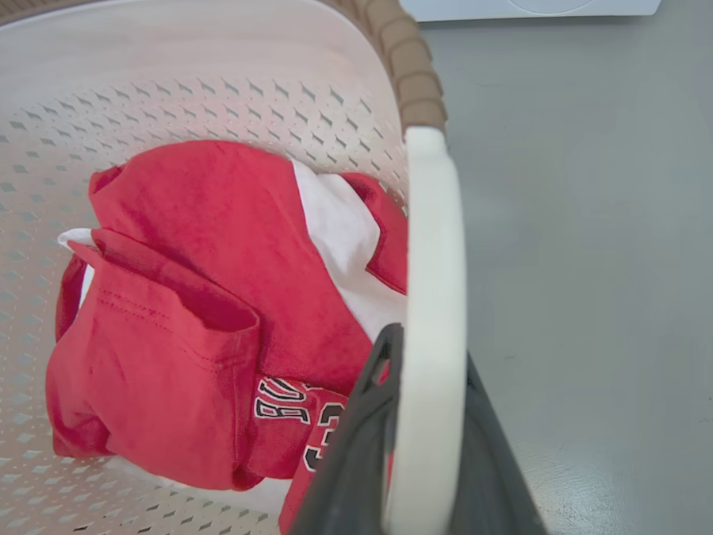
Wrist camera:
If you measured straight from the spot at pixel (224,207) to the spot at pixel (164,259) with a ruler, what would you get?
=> Roughly 3.9 centimetres
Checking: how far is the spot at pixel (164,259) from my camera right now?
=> Roughly 20.1 centimetres
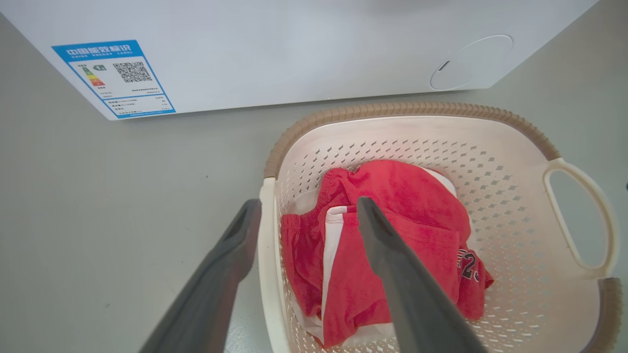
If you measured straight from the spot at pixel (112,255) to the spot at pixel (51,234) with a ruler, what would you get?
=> Roughly 7.9 centimetres
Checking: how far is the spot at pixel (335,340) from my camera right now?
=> Roughly 21.7 centimetres
